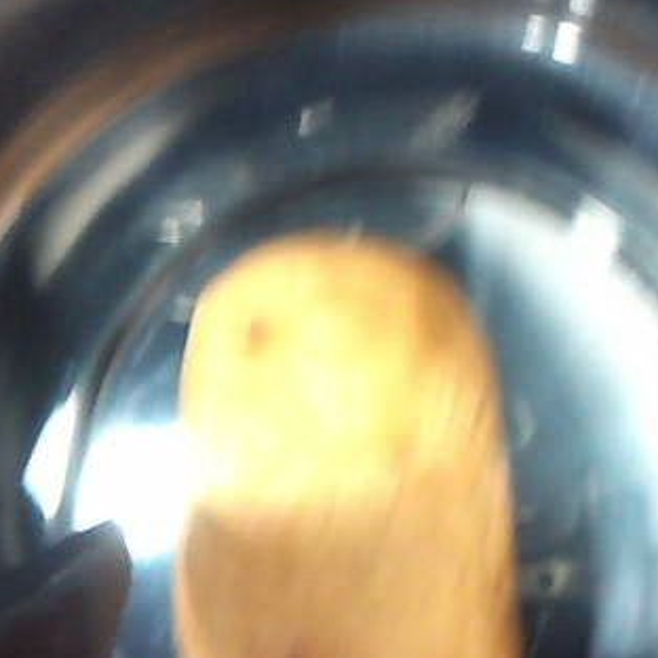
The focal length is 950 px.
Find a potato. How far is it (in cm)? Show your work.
Pixel: (351, 652)
Edge pixels: (184, 527), (511, 527)
Apparent size = 511 - 184 = 327 px
True size ≈ 4.6 cm
Depth = focal length × true size / apparent size = 950 × 4.6 / 327 = 13.4 cm
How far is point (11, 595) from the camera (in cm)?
9.1
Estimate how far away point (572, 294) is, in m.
0.199
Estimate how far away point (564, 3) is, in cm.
16.1
